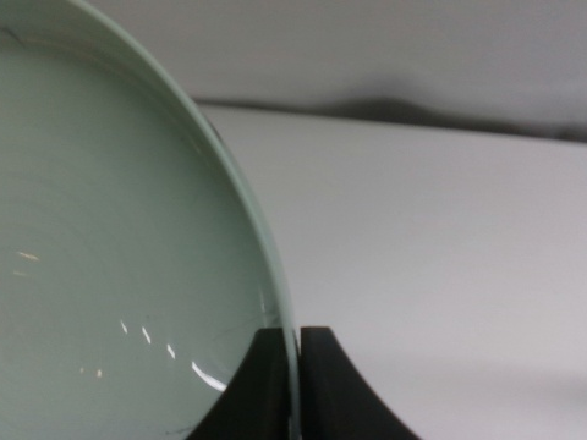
### For this image, is the green bowl at (45, 245) less than 33 centimeters away from the camera?
Yes.

### Please give distance of the green bowl at (45, 245) from the spot at pixel (269, 95). Reply in plain English.
It comes to 36.6 centimeters.

### Between the spot at pixel (78, 141) and the spot at pixel (457, 110), how far is it? Reply in plain English.
About 41.6 centimeters.

### Say the depth of the spot at pixel (78, 141). Reply in plain English.
14.2 centimeters, roughly.

### does the spot at pixel (553, 93) exceed 74 centimeters in distance from the camera
No.

